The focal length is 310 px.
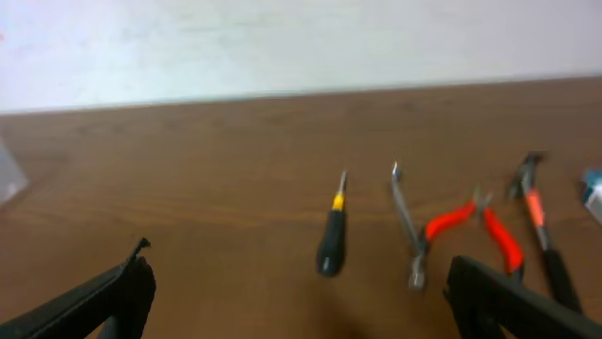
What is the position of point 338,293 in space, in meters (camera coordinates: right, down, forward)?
(0.032, 0.105, 0.261)

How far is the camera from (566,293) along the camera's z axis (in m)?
0.23

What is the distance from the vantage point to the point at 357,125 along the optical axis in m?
0.48

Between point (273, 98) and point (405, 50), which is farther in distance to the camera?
point (273, 98)

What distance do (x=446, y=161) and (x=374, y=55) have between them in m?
0.26

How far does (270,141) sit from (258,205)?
5.66 inches

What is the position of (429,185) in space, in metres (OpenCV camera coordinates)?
(0.149, 0.018, 0.356)

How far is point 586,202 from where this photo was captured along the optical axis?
0.30m

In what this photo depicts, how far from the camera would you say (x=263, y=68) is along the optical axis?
58.6 cm

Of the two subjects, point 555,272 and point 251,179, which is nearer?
point 555,272

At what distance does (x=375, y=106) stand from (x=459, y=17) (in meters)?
0.19

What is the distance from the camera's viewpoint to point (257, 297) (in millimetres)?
267

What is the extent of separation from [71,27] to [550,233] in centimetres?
80.6

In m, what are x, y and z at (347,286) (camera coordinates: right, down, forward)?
(0.040, 0.101, 0.266)

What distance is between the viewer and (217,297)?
0.891 feet

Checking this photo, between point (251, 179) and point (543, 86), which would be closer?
point (251, 179)

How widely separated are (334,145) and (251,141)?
5.18 inches

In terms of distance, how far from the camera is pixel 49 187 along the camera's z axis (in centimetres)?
44.6

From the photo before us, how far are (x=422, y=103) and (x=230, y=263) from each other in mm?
401

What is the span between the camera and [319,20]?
20.60 inches

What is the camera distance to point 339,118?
0.51m

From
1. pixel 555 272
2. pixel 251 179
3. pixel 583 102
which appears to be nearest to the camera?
pixel 555 272

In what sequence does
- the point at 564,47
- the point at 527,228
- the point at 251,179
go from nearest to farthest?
the point at 527,228 < the point at 251,179 < the point at 564,47
